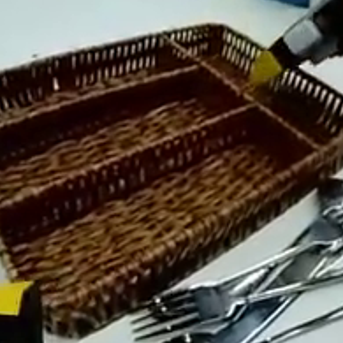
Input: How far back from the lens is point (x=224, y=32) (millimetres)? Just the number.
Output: 471
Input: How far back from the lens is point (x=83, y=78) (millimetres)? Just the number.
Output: 400
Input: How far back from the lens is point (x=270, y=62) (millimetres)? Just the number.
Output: 343
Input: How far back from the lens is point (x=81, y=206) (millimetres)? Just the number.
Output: 277
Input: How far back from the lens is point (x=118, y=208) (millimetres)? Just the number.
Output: 292
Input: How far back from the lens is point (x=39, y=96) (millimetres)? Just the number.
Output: 376
